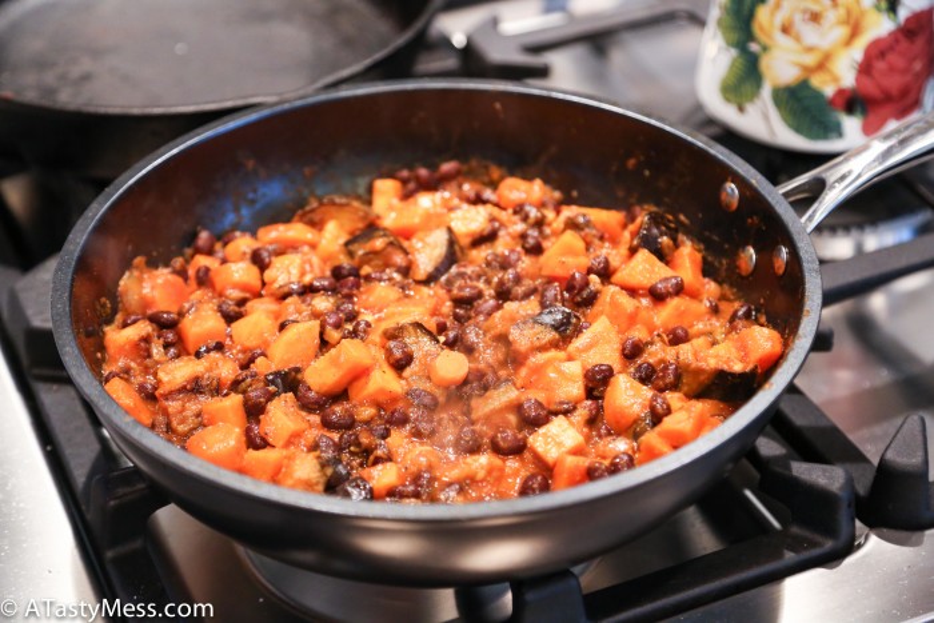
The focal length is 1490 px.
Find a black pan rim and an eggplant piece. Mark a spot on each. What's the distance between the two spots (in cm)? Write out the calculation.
Black pan rim: pixel (426, 511), depth ≈ 45.4 cm
Eggplant piece: pixel (336, 212), depth ≈ 66.8 cm
Offset in the image plane ≈ 11.4 cm
Depth offset = 66.8 − 45.4 = 21.4 cm
Total distance = √(offset in the image plane² + depth offset²) = √(11.4² + 21.4²) = 24.2 cm
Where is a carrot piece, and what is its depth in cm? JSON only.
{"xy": [339, 367], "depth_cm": 56.7}
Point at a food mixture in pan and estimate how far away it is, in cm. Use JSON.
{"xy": [434, 343], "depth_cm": 58.4}
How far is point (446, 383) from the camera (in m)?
0.57
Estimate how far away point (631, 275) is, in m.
0.62
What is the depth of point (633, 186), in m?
0.65
